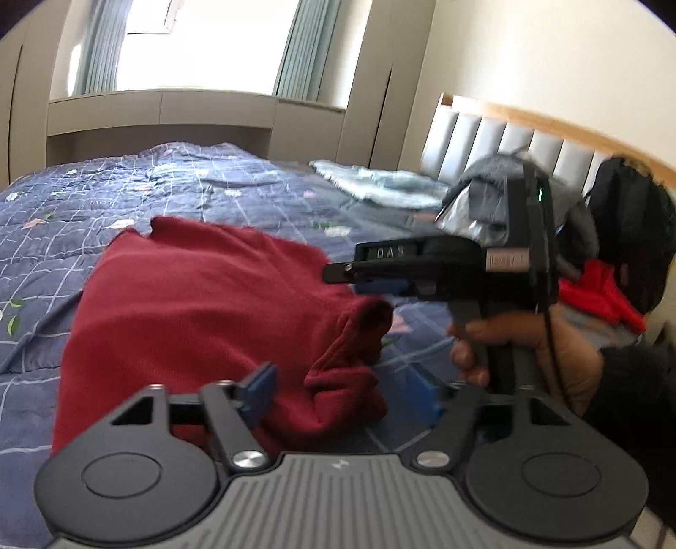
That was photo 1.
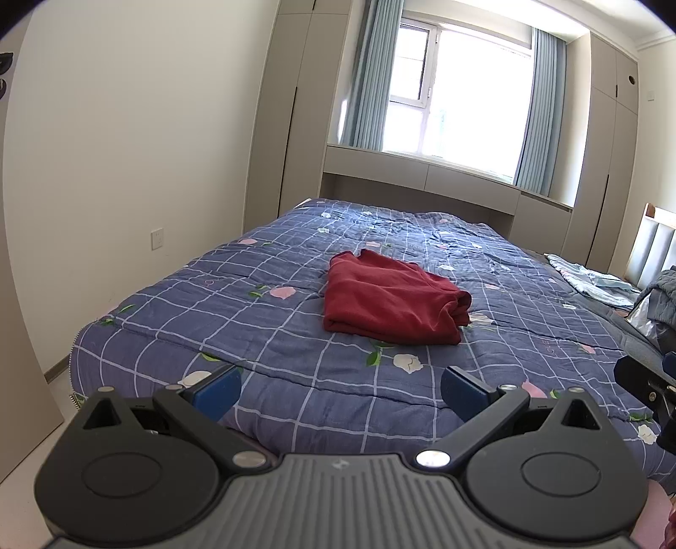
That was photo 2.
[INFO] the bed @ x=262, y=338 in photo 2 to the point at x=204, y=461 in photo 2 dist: 12.7 in
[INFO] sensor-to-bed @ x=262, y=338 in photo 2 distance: 14.5 in
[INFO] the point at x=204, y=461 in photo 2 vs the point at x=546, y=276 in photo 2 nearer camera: the point at x=204, y=461 in photo 2
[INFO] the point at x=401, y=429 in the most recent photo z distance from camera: 10.7 in
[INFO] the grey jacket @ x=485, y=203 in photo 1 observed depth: 26.5 in
